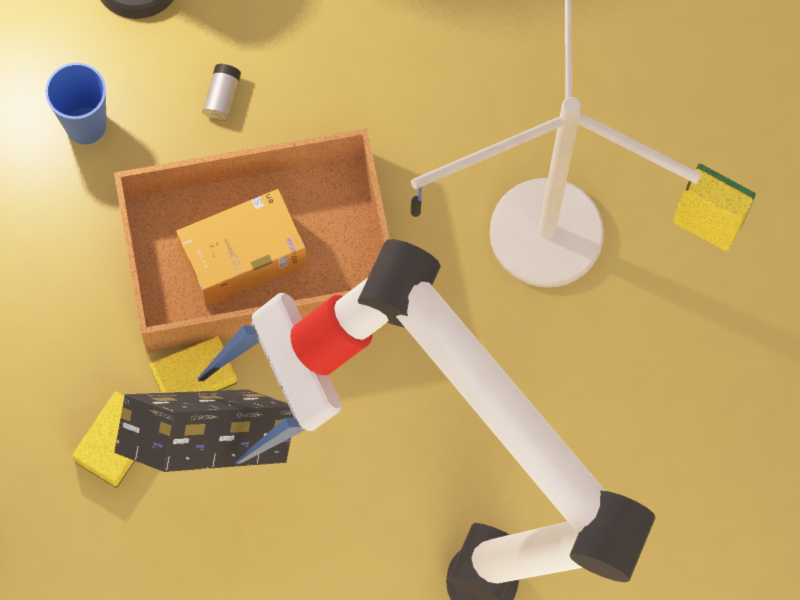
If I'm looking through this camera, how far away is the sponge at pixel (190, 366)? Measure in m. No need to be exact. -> 2.9
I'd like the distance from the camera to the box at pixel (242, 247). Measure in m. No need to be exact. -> 2.9
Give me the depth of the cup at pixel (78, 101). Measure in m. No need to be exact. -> 3.0
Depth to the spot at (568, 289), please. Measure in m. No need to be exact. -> 2.9
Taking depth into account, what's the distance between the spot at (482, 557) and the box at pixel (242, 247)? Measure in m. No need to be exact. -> 0.5
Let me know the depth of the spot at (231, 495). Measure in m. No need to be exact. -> 2.9
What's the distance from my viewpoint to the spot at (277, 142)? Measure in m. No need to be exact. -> 3.0
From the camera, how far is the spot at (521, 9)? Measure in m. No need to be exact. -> 3.1
